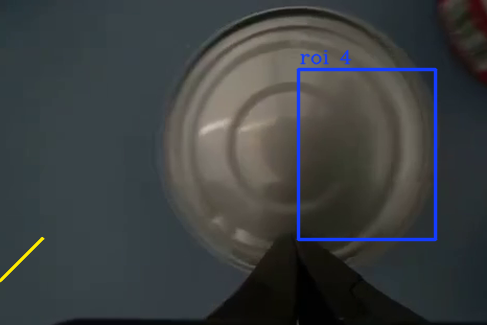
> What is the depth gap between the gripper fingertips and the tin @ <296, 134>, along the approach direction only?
About 19 millimeters.
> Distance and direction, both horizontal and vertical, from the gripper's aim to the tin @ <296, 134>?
Right 2 millimeters, up 32 millimeters.
